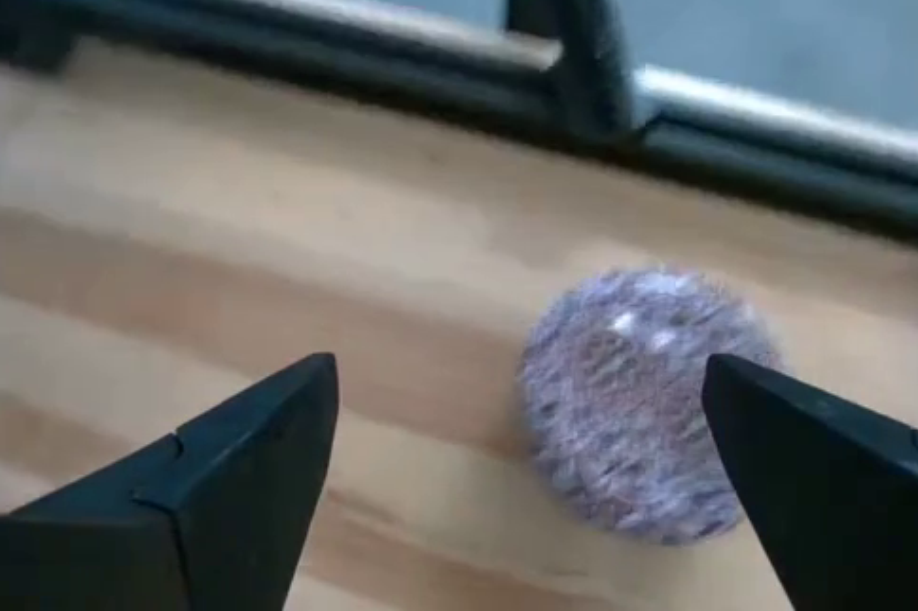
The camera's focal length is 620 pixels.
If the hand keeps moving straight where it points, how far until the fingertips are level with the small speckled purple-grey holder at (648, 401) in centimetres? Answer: 2.5
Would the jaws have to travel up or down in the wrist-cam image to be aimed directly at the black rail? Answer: up
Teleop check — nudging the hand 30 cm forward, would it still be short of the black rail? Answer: no
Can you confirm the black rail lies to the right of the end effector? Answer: no
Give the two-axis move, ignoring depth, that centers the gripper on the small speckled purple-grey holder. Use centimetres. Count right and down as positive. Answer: +2.8, +2.1
